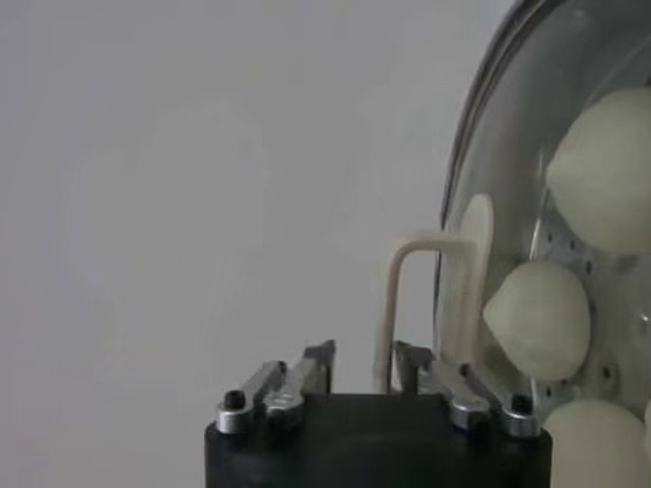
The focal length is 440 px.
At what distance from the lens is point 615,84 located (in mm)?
223

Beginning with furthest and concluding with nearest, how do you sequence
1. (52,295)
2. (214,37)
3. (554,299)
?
(52,295)
(214,37)
(554,299)

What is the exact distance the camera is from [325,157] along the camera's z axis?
50.2cm

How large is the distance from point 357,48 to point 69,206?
37.9 cm

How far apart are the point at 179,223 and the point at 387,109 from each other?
0.274m

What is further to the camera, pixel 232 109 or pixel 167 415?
pixel 167 415

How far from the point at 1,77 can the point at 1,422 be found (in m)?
0.418

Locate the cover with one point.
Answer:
[487,126]

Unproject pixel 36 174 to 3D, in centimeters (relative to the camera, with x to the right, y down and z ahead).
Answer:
(-33.4, -8.0, 52.0)

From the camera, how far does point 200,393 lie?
1.808ft

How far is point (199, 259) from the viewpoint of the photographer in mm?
524

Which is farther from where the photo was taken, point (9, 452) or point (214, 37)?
point (9, 452)

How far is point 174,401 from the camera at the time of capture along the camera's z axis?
0.554 m

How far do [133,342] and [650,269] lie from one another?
531mm

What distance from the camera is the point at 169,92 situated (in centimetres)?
49.9

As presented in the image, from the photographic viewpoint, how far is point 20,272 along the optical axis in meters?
0.538

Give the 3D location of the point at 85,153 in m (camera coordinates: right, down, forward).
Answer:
(-0.275, -0.104, 0.514)

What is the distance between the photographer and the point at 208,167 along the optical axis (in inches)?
20.05
